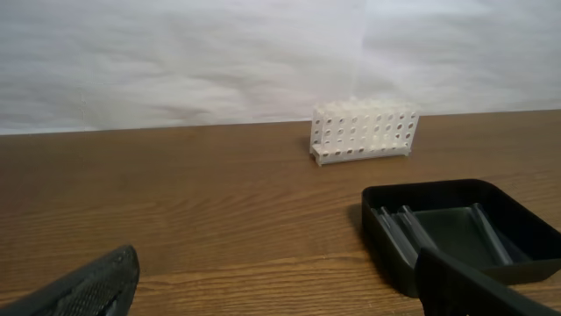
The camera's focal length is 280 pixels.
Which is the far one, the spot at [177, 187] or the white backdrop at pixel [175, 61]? That's the white backdrop at pixel [175, 61].
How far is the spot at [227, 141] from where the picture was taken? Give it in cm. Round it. Its depth is about 55 centimeters.
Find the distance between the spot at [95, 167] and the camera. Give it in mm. The spot at [95, 167] sits about 458 millimeters away.
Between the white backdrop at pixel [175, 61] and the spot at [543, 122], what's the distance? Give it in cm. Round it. Roughly 84 centimeters.
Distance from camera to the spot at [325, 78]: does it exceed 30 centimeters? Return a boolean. true
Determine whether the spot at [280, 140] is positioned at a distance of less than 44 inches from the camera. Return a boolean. true
